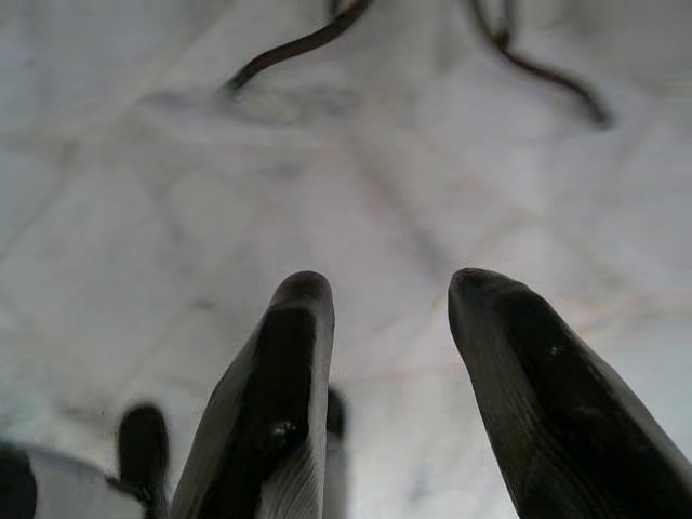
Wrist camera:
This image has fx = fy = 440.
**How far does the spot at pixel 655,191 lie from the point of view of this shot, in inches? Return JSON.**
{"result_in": 30.5}

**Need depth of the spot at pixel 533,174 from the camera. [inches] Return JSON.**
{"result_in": 30.7}

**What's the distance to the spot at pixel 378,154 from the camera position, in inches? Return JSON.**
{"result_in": 30.9}

